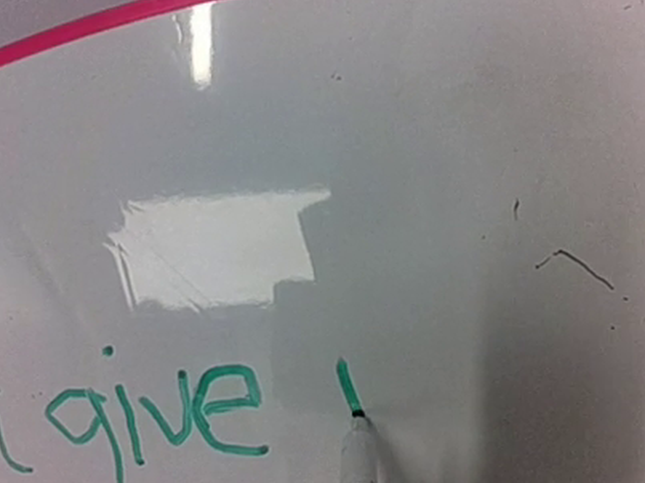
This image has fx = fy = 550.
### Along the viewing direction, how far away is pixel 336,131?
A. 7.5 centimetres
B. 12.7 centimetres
B. 12.7 centimetres

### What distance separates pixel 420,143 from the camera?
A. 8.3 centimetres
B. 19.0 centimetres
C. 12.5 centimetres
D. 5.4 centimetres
C. 12.5 centimetres

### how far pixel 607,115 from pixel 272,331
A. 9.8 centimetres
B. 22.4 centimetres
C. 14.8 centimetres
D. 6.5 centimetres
A. 9.8 centimetres

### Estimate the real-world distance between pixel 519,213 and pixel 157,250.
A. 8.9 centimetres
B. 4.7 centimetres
A. 8.9 centimetres

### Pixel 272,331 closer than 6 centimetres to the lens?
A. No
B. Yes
A. No

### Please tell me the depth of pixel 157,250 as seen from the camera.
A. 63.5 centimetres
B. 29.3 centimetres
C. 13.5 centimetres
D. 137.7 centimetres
C. 13.5 centimetres

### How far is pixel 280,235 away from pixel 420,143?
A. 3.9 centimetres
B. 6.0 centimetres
A. 3.9 centimetres

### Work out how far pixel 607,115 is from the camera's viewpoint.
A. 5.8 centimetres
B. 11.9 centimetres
B. 11.9 centimetres

